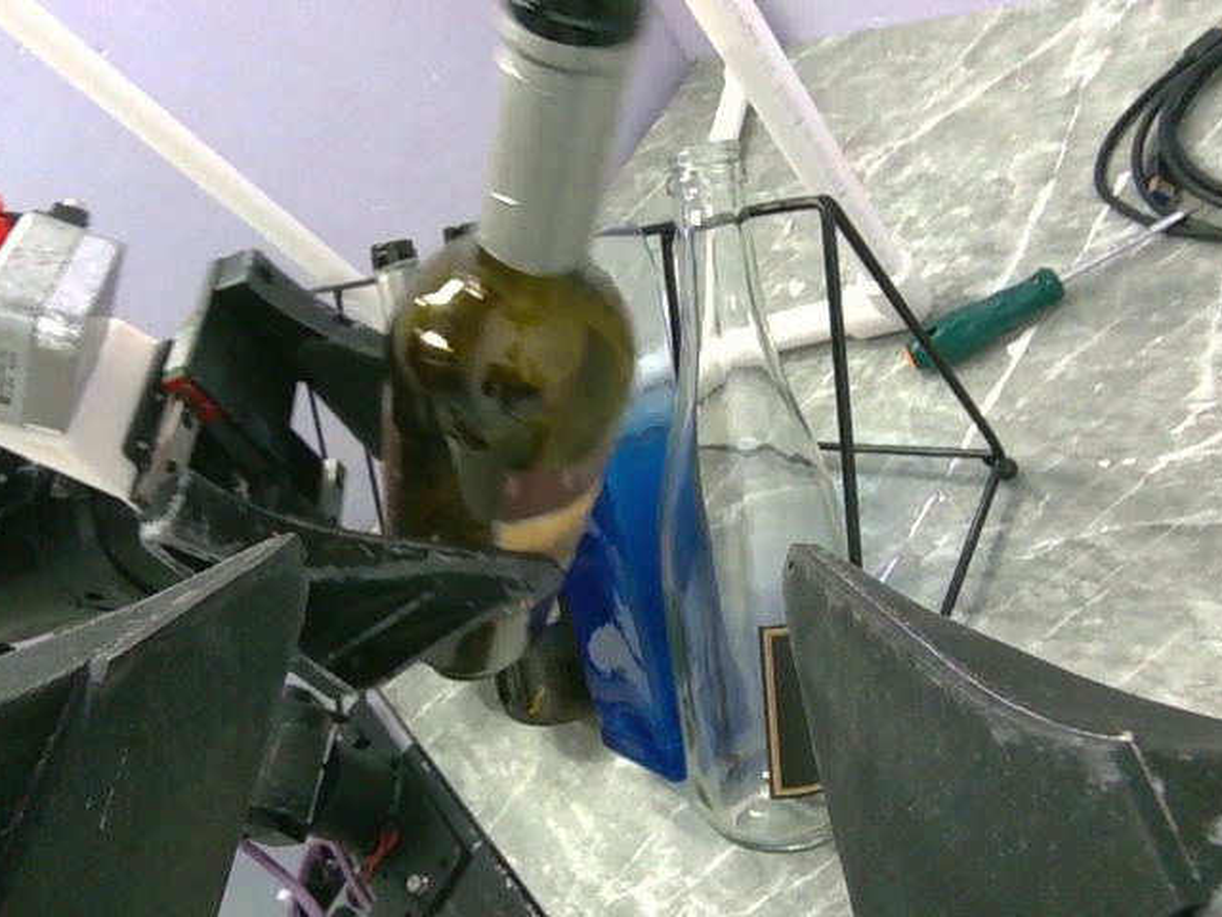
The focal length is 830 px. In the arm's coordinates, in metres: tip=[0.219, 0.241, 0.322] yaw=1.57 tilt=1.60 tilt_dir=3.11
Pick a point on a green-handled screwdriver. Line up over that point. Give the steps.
Green-handled screwdriver: at (988, 319)
Going straight down, the gripper lands at: (1057, 910)
Offset right in the image ≈ 0.077 m (measured parallel to the ground, though from here the point appears left of the landing spot)
Offset up in the image ≈ 0.283 m
Image right, in the arm's axes = (cos(yaw), sin(yaw)) = (cos(1.57), sin(1.57)) = (0.001, 1.000)
Image up, in the arm's axes = (-sin(yaw), cos(yaw)) = (-1.000, 0.001)
Move = offset right × image right + offset up × image up = 0.077 × (0.001, 1.000) + 0.283 × (-1.000, 0.001) = (-0.283, 0.077) m
Target = tip + move = (0.219, 0.241) + (-0.283, 0.077) = (-0.064, 0.318) m
Distance to move = √((-0.283)² + 0.077²) = 0.293 m
Already lined up (within 0.02 m)? 0.293 ≥ 0.02, so no
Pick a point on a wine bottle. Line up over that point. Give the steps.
Wine bottle: at (508, 333)
Going straight down, the gripper lands at: (1057, 910)
Offset right in the image ≈ -0.013 m
Offset up in the image ≈ 0.073 m
Image right, in the arm's axes = (cos(yaw), sin(yaw)) = (cos(1.57), sin(1.57)) = (0.001, 1.000)
Image up, in the arm's axes = (-sin(yaw), cos(yaw)) = (-1.000, 0.001)
Move = offset right × image right + offset up × image up = -0.013 × (0.001, 1.000) + 0.073 × (-1.000, 0.001) = (-0.073, -0.013) m
Target = tip + move = (0.219, 0.241) + (-0.073, -0.013) = (0.146, 0.228) m
Distance to move = √((-0.073)² + (-0.013)²) = 0.074 m
Already lined up (within 0.02 m)? 0.074 ≥ 0.02, so no
